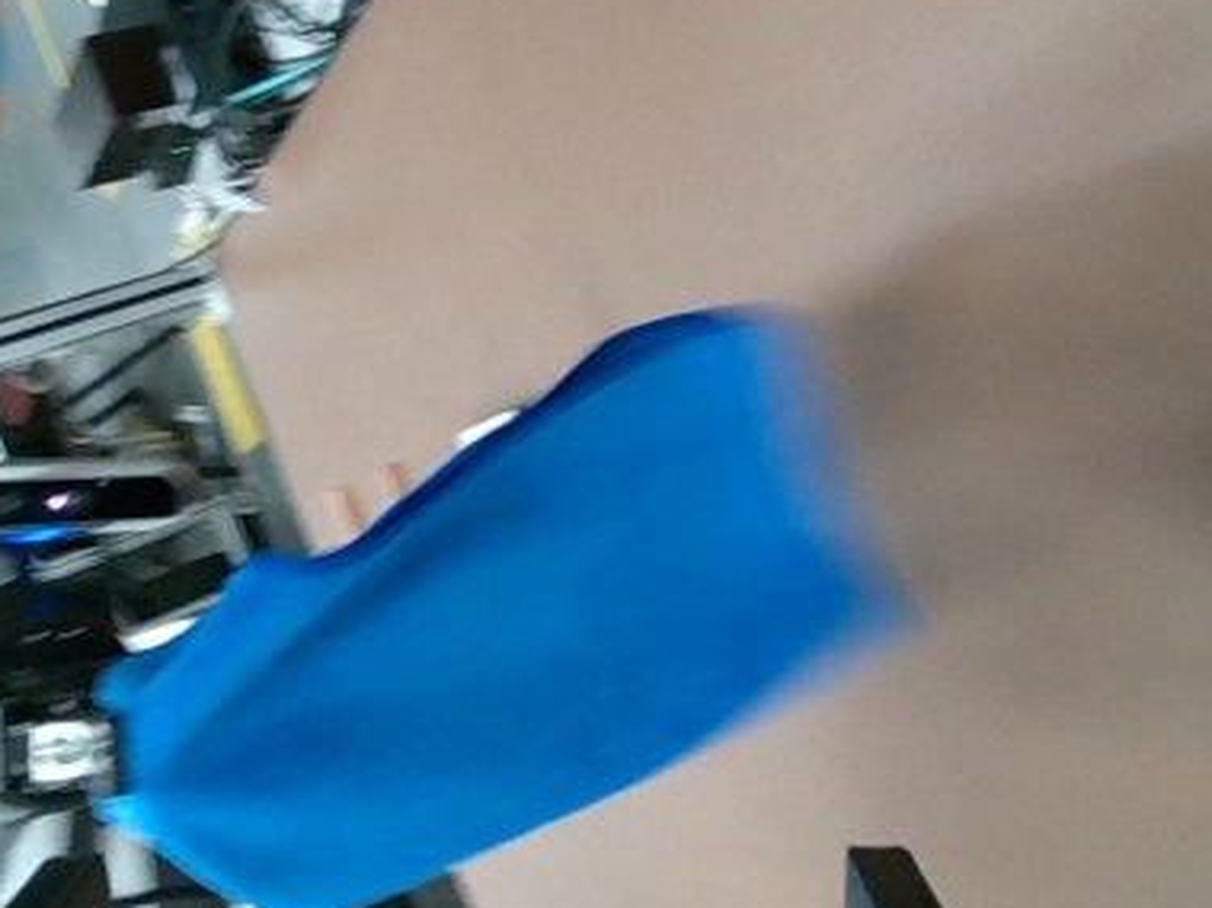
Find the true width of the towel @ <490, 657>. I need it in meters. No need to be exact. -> 0.10 meters
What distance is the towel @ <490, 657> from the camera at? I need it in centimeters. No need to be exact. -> 35 centimeters
